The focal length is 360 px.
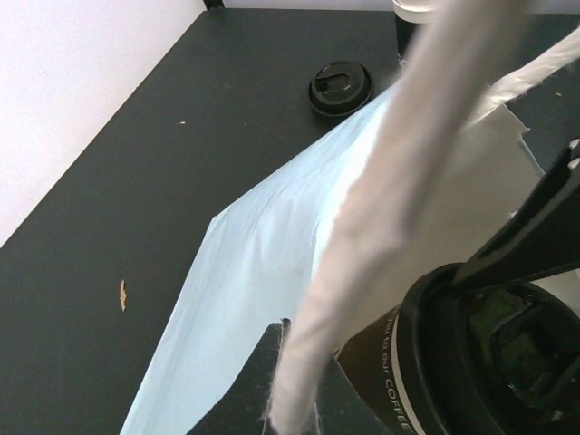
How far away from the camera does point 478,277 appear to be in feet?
0.419

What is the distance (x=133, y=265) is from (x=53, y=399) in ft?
0.530

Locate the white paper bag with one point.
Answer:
(246, 273)

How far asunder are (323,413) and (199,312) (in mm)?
349

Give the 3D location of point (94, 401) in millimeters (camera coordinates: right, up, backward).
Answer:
(-204, -189, -364)

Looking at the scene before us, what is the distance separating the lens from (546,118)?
1.354 feet

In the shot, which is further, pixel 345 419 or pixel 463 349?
pixel 463 349

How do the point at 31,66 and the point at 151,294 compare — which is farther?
the point at 31,66

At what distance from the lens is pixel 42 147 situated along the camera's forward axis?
552mm

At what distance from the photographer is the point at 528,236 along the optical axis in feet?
0.341

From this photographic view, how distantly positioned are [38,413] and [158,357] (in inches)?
5.51

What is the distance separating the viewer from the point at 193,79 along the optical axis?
61.8 cm

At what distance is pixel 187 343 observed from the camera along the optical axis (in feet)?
1.207

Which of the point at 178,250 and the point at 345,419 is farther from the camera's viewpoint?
the point at 178,250

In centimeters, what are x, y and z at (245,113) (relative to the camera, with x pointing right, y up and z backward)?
(-7.0, 16.2, -54.0)

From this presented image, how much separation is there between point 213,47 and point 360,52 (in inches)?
11.02

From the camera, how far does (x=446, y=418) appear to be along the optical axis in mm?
120

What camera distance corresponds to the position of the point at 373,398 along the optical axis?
0.142m
